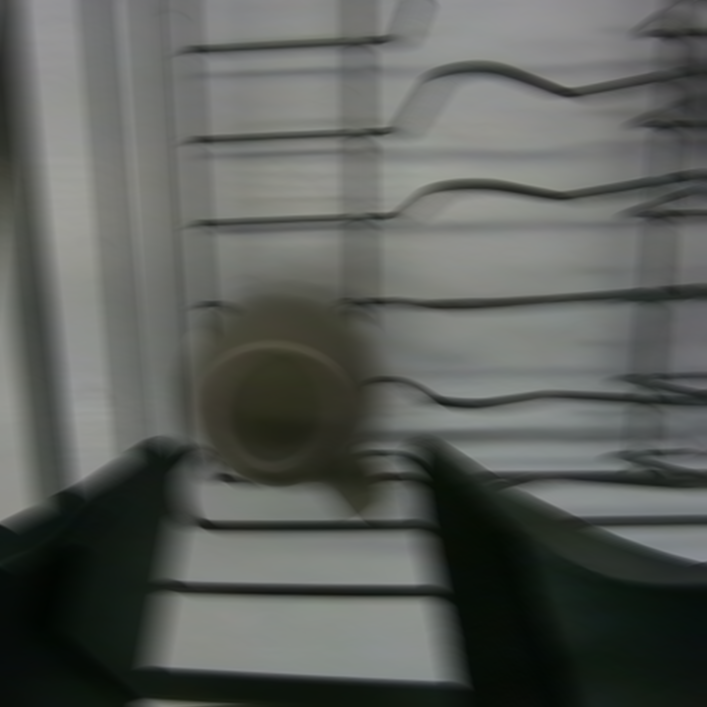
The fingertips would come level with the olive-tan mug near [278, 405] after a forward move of 0.6 inches.
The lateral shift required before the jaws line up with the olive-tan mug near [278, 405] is 0.2 inches left.
